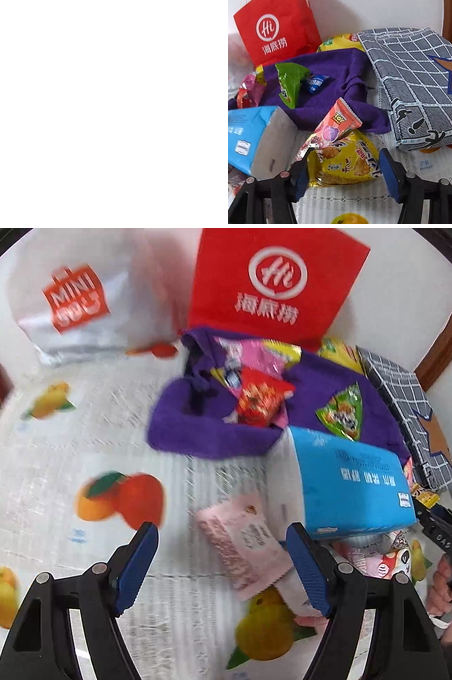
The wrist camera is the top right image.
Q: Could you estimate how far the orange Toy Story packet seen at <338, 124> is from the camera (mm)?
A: It's 125 mm away.
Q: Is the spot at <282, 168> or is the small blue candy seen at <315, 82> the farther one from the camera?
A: The small blue candy seen at <315, 82> is more distant.
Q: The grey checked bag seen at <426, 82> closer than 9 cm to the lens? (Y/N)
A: N
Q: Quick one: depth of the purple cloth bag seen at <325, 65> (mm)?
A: Around 285 mm.
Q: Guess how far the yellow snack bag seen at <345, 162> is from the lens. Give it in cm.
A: 9.7 cm or so.
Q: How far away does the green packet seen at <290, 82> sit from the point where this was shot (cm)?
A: Depth: 19.7 cm.
